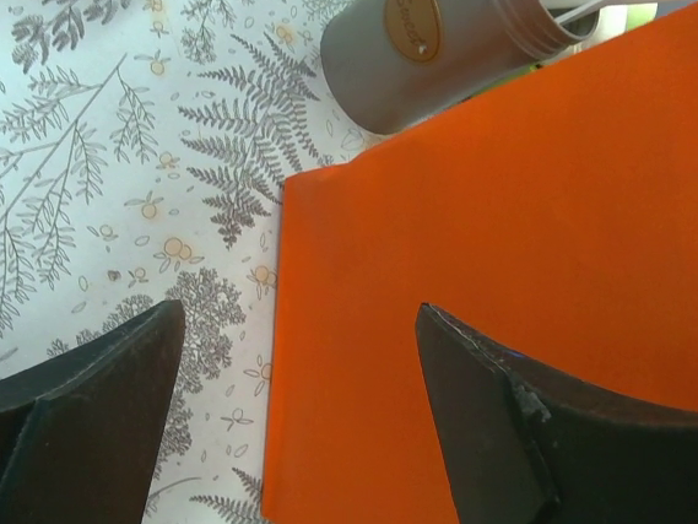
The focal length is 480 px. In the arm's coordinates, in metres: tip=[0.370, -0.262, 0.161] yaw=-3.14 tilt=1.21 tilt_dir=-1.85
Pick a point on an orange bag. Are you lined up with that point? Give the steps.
Orange bag: at (539, 211)
Where the gripper would land, going straight down: (148, 339)
Gap right in the image ~ 0.095 m
Gap up in the image ~ 0.045 m
Image right, in the arm's axes = (cos(yaw), sin(yaw)) = (cos(-3.14), sin(-3.14)) = (-1.000, -0.002)
Image up, in the arm's axes = (-sin(yaw), cos(yaw)) = (0.002, -1.000)
Move = gap right * image right + gap up * image up = 0.095 * (-1.000, -0.002) + 0.045 * (0.002, -1.000) = (-0.095, -0.045) m
Target = tip + move = (0.370, -0.262) + (-0.095, -0.045) = (0.275, -0.307) m
Distance to move = sqrt((-0.095)**2 + (-0.045)**2) = 0.105 m
Lined up (within 0.02 m)? 0.105 >= 0.02, so no
